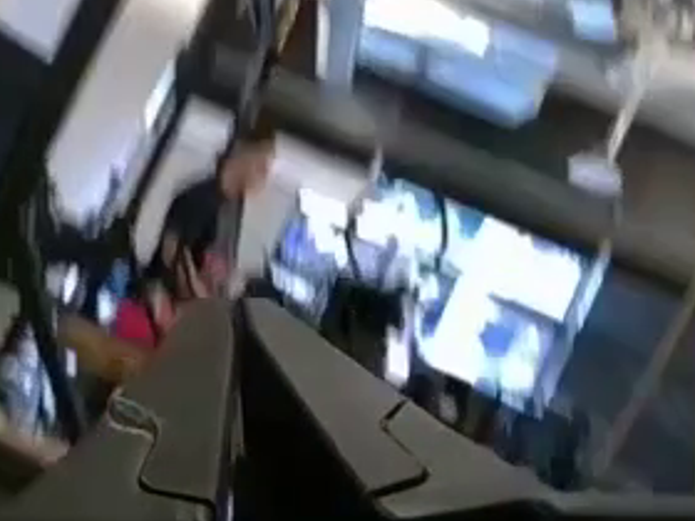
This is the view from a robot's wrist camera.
real distance pixel (259, 26) to pixel (160, 442) (feet) = 10.8
real distance pixel (336, 147) to pixel (492, 145) (feet) = 2.5
real distance pixel (574, 184) to pixel (445, 120) (feet) = 2.2
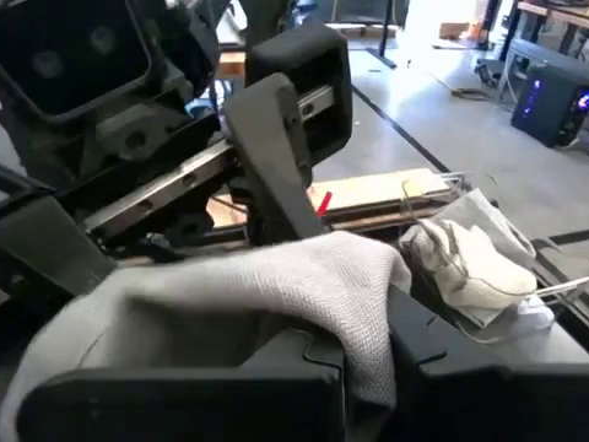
real distance pixel (324, 36) to pixel (1, 340) (feet) = 0.6
real distance pixel (286, 254) to pixel (102, 32) (feet) = 0.3
real distance pixel (385, 139) to pixel (556, 201) (feet) = 3.9
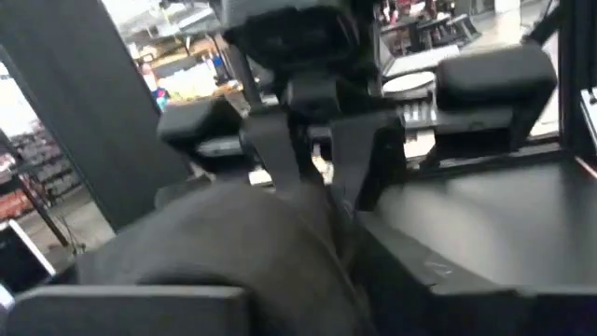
real distance pixel (517, 251) to pixel (128, 115) (feet) = 5.9
real distance pixel (569, 252) to pixel (474, 255) (feet) = 0.3
real distance pixel (62, 170) to pixel (450, 152) (feet) = 16.8
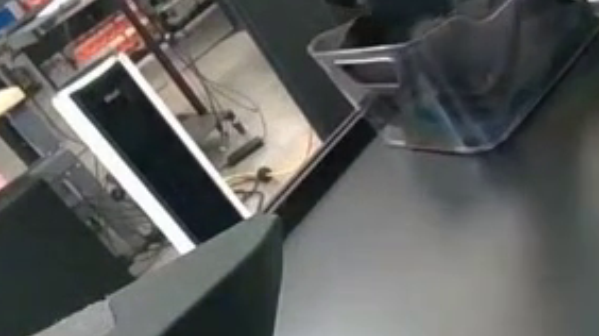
real distance pixel (107, 118) to pixel (402, 122) (feet) = 3.2
real distance pixel (88, 162) to pixel (73, 49) (feet) = 2.3
real distance pixel (428, 173) to pixel (3, 247) (feet) = 7.7
